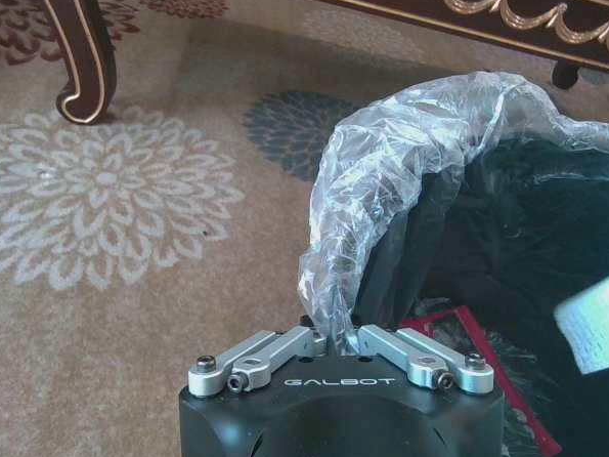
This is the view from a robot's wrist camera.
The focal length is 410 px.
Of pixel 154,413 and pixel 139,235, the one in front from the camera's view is pixel 154,413.
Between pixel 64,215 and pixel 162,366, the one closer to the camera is pixel 162,366.
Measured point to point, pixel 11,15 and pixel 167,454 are 42 in apart.
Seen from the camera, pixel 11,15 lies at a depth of 37 in.
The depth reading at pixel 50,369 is 18 in.
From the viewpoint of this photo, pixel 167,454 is 17 in away.
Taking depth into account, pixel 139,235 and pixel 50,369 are 9 in apart.
